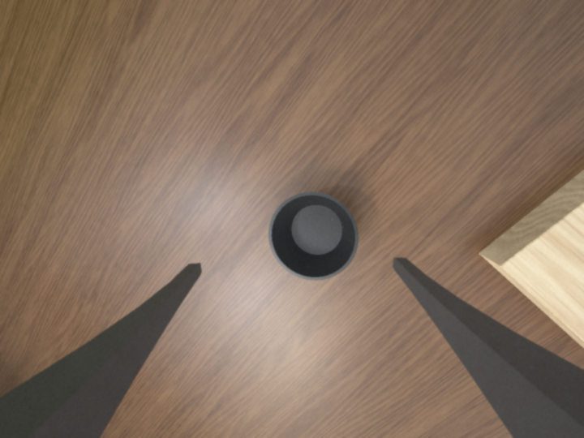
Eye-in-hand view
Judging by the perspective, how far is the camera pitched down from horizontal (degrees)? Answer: ~74 degrees
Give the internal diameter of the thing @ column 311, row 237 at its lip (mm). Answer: ~53 mm
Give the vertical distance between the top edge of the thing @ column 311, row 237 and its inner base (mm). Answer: ~22 mm
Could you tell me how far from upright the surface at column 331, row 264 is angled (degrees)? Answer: ~21 degrees
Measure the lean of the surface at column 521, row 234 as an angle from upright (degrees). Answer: ~0 degrees
